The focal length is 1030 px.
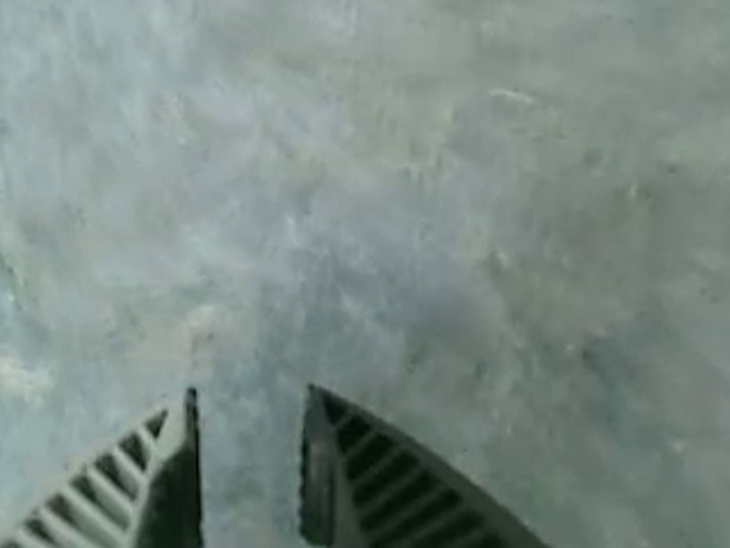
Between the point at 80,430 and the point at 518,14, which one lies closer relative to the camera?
the point at 80,430

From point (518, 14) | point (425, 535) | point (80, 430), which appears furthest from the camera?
point (518, 14)

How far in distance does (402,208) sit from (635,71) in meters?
0.045

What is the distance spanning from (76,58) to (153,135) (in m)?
0.019

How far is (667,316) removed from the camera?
0.159m

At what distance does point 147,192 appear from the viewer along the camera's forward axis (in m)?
0.160

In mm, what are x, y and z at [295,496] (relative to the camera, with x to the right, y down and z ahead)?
(-10, 32, 151)

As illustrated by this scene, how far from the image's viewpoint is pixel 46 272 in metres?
0.155

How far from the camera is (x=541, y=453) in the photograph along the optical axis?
153 mm

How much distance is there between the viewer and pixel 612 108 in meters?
0.168

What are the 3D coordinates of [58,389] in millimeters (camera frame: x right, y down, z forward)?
(-46, 17, 151)

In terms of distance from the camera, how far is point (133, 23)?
168 millimetres

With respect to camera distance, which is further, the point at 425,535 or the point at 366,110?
the point at 366,110

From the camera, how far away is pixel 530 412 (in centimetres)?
15.4

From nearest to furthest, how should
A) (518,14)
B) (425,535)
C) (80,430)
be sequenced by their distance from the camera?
(425,535), (80,430), (518,14)

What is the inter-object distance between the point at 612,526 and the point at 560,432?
0.015m

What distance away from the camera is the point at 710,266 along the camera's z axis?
16.2cm

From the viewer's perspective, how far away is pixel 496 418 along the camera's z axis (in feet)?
0.504

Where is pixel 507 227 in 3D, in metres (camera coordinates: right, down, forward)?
(0.022, -0.007, 0.162)

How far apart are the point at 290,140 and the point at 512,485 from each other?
0.063 metres

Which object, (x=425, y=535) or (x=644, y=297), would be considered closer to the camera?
(x=425, y=535)

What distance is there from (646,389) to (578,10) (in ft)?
0.206
